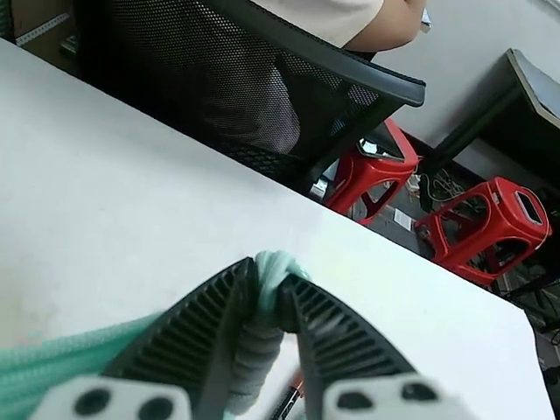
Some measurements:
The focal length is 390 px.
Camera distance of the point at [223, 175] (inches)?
18.0 in
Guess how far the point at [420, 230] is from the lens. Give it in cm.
189.7 cm
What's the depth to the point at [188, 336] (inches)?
3.8 in
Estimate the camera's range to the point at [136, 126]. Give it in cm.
43.6 cm
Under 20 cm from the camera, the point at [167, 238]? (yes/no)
no
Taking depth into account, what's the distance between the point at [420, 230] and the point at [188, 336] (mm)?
1914 mm
